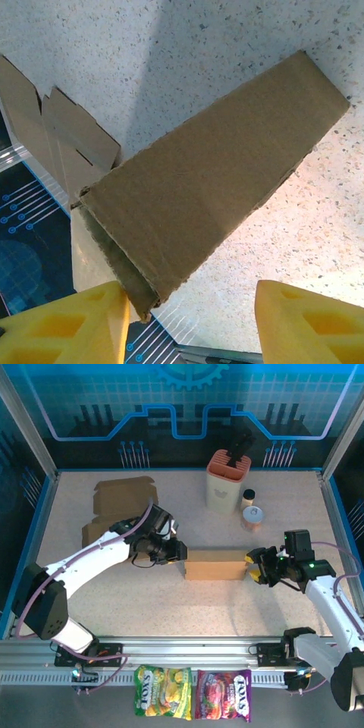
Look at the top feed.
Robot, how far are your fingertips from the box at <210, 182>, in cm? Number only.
3.7

